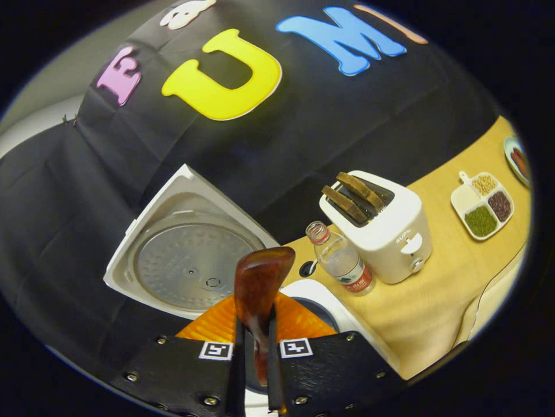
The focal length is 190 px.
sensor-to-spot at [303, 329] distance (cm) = 8.4
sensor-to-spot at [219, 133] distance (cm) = 46.1
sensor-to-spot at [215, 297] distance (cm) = 22.5
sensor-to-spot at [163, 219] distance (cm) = 16.3
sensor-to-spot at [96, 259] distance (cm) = 56.5
